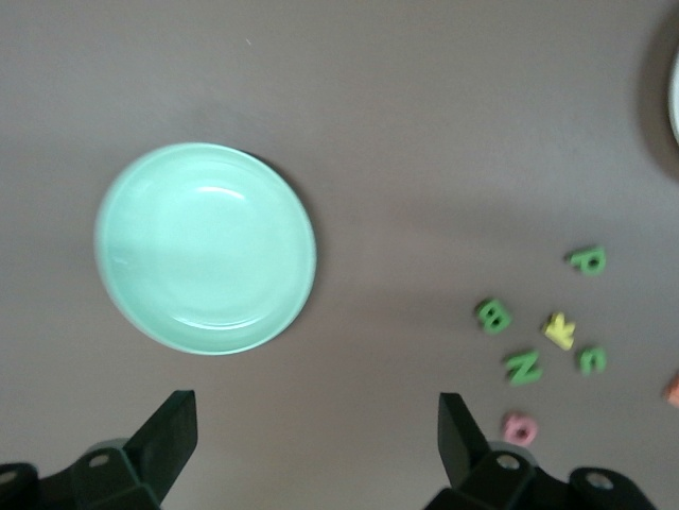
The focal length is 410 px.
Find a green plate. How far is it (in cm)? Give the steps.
Position in the image: (206, 247)
Opposite edges: (96, 249), (314, 249)
Span in pixels = 314 - 96 = 218 px
Real span ≈ 20.0 cm
Distance from the camera = focal length * real span / span in pixels = 410 * 20.0 / 218 = 37.6 cm
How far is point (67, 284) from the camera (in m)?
0.409
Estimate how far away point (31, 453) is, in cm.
45.2
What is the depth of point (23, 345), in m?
0.424
